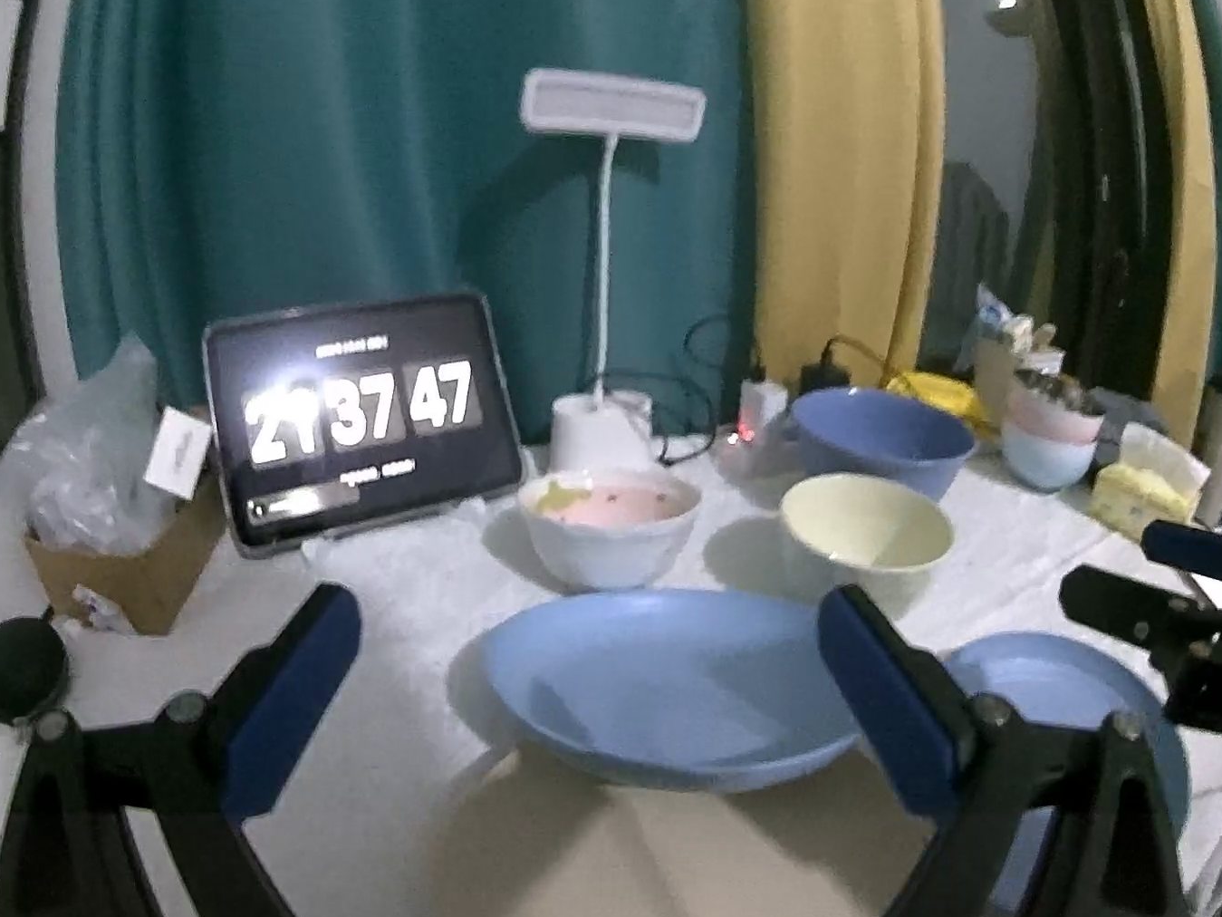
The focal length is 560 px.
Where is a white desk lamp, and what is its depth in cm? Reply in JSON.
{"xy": [596, 432], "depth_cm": 47.5}
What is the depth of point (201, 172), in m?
0.367
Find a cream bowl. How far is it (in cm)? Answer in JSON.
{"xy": [601, 530], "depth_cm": 30.6}
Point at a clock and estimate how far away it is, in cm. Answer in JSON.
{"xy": [350, 416], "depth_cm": 40.5}
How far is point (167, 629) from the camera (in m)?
0.274
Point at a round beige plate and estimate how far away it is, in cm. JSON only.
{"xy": [581, 898], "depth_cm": 16.1}
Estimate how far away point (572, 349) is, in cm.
51.3
